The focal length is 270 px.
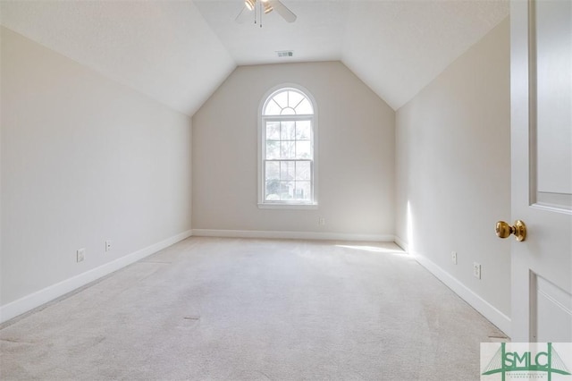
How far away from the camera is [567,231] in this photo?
62 cm

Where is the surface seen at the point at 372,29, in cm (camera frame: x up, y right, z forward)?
(192, 103, 324)

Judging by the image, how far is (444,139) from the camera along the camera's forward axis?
2824 millimetres

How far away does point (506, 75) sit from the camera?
188 cm

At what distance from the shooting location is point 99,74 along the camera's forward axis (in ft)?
9.75

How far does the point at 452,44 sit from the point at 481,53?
1.20ft

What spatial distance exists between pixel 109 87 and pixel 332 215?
3.70m

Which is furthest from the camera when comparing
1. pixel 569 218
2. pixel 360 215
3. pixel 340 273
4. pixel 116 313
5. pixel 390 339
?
pixel 360 215

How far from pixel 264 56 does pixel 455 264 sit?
408cm

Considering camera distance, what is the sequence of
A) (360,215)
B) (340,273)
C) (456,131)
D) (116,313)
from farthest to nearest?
(360,215), (340,273), (456,131), (116,313)

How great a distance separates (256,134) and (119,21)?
8.79 ft

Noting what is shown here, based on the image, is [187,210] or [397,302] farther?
[187,210]

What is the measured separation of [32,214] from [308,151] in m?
3.83

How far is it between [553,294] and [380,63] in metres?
3.70

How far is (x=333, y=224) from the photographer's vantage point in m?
4.85

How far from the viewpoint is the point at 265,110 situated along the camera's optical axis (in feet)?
16.6

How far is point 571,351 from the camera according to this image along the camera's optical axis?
0.61m

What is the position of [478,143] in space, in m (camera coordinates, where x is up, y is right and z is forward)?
(0.38, 1.57, 2.22)

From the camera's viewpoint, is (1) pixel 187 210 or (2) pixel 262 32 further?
(1) pixel 187 210

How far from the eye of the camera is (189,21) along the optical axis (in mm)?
3328

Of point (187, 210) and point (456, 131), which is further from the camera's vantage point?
point (187, 210)

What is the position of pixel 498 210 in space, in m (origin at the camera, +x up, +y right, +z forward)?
(-0.15, 1.55, 2.00)

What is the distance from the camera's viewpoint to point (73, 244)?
2662 mm
